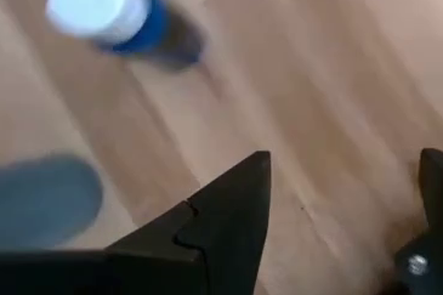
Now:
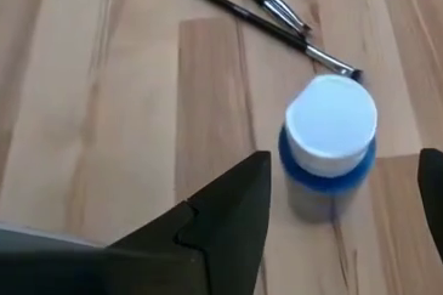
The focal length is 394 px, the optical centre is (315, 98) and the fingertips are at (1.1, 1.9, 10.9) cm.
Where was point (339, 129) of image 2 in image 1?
[99, 3]
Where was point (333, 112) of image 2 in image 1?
out of view
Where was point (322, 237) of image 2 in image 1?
[191, 78]
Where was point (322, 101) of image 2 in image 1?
out of view
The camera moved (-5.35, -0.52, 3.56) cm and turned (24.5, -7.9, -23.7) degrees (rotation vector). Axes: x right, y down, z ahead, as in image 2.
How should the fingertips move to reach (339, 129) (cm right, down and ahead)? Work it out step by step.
Same point in image 1: (99, 3)
Lens distortion: small
With the camera's turn undone = (99, 3) rotated by (-24.5, 7.9, 23.7) degrees = (190, 109)
Disparity in x = 190 - 339 = -149 px
Pixels from centre = 190 - 315 = -125 px
Depth = (focal length * move right - pixels from centre * move ahead) / disparity = (394 * (-5.35) - (-125) * 3.56) / (-149) = (-2107.9 - (-445)) / (-149) = -1662.9 / (-149) = 11.2 cm
Right of the camera = (x - centre x) * depth / focal length = (339 - 315) * 11.2 / 394 = 0.7 cm
Down from the camera = (y - centre y) * depth / focal length = (129 - 98) * 11.2 / 394 = 0.9 cm
Offset = (right, down, depth) - fingertips = (0.7, 0.9, 11.2) - (1.1, 1.9, 10.9) = (-0.4, -1.0, 0.3) cm
Between the fingers? maybe
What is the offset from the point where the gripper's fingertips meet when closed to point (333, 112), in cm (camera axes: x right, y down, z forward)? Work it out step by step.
Same point in image 1: out of view, so can't triangulate
Depth ≈ 11.2 cm
Right of the camera = (x - centre x) * depth / focal length = (333 - 315) * 11.2 / 394 = 0.5 cm
Down from the camera = (y - centre y) * depth / focal length = (112 - 98) * 11.2 / 394 = 0.4 cm
Offset = (right, down, depth) - fingertips = (0.5, 0.4, 11.2) - (1.1, 1.9, 10.9) = (-0.6, -1.5, 0.3) cm
Between the fingers? maybe
